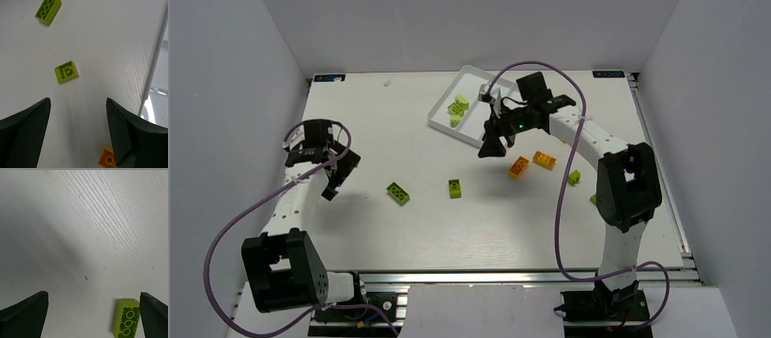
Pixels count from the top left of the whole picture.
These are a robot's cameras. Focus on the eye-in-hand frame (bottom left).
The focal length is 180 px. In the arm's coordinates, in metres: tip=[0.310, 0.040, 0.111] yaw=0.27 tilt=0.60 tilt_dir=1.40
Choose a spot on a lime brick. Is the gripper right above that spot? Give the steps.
Lime brick: at (126, 319)
Going straight down, the gripper lands at: (75, 264)
Offset right in the image ≈ 0.072 m
Offset up in the image ≈ -0.088 m
Image right, in the arm's axes = (cos(yaw), sin(yaw)) = (cos(0.27), sin(0.27)) = (0.964, 0.267)
Image up, in the arm's axes = (-sin(yaw), cos(yaw)) = (-0.267, 0.964)
Move = offset right * image right + offset up * image up = 0.072 * (0.964, 0.267) + (-0.088) * (-0.267, 0.964) = (0.093, -0.066) m
Target = tip + move = (0.310, 0.040) + (0.093, -0.066) = (0.403, -0.026) m
Distance to move = sqrt(0.093^2 + (-0.066)^2) = 0.114 m
Lined up (within 0.02 m)? 0.114 >= 0.02, so no
